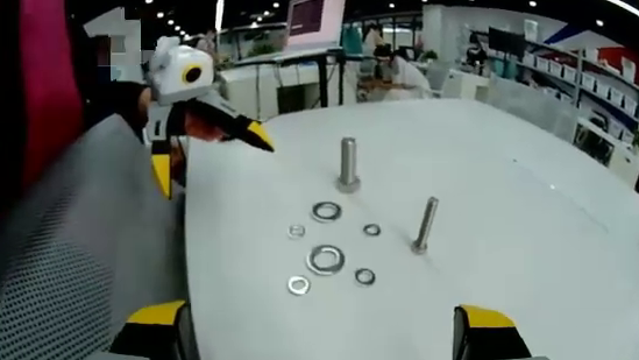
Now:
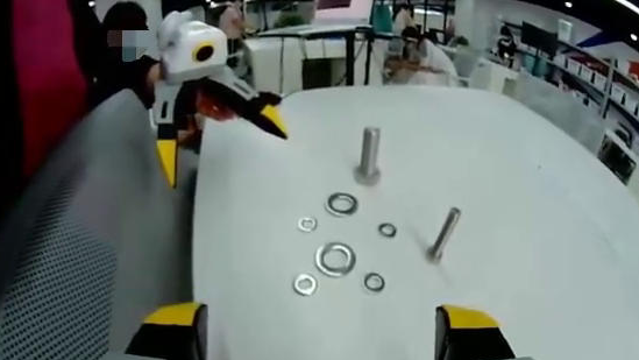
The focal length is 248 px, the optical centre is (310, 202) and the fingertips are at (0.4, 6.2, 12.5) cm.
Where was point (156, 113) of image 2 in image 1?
[150, 131]
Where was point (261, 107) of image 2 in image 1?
[247, 124]
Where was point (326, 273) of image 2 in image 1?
[318, 272]
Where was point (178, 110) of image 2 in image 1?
[170, 129]
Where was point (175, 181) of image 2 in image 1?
[170, 193]
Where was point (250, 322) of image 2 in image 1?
[248, 324]
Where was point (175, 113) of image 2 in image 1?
[167, 131]
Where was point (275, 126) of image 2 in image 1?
[261, 140]
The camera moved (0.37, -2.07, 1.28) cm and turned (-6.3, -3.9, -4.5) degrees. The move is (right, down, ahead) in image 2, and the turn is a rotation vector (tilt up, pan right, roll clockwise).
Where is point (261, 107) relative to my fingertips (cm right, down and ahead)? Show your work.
In image 1: (247, 124)
Lens distortion: too large to triangulate
Depth ≈ 28.9 cm
Right of the camera ≈ -6.2 cm
Down from the camera ≈ -11.7 cm
From the fingertips = (right, down, depth) - fingertips = (-6.2, -11.7, 28.9) - (0.4, 6.2, 12.5) = (-6.6, -17.9, 16.4) cm
Would closing now pinch that exact spot? no
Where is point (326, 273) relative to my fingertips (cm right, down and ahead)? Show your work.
In image 1: (318, 272)
Lens distortion: small
Without the rotation = (318, 272) rotated by (6.3, 3.9, 4.5) degrees = (330, 245)
Shift in y = 245 - 273 = -28 px
Pixels from centre = 245 - 202 = 43 px
Depth = (focal length * move down - pixels from centre * move ahead) / shift = (248 * (-2.07) - 43 * 1.28) / (-28) = (-513.36 - 55.04) / (-28) = -568.4 / (-28) = 20.3 cm
Right of the camera ≈ 1.3 cm
Down from the camera ≈ 6.0 cm
From the fingertips = (right, down, depth) - fingertips = (1.3, 6.0, 20.3) - (0.4, 6.2, 12.5) = (0.9, -0.2, 7.8) cm
Would closing now pinch that exact spot? no
